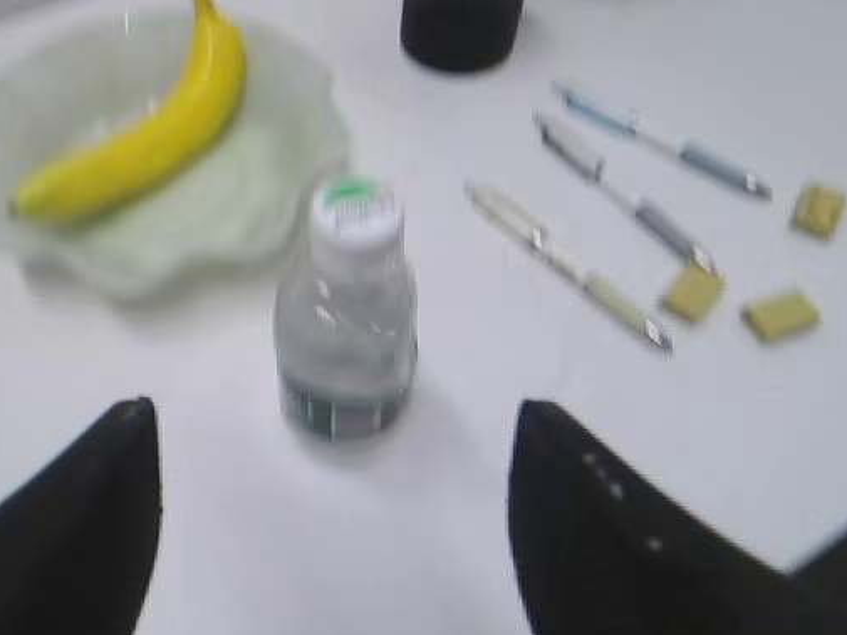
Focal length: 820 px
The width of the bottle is 5.4cm.
